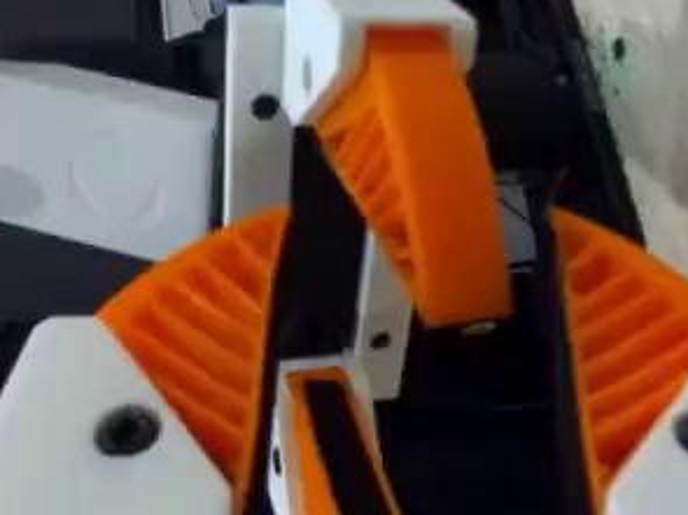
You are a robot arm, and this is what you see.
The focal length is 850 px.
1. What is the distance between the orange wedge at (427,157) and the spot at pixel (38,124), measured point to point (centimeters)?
17cm
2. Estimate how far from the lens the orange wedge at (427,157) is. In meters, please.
0.16m
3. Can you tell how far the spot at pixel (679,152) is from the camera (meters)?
0.35m
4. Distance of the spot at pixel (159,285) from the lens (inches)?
6in
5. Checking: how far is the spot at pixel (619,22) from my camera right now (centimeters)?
38cm
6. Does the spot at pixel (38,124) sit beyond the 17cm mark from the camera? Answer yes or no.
Yes
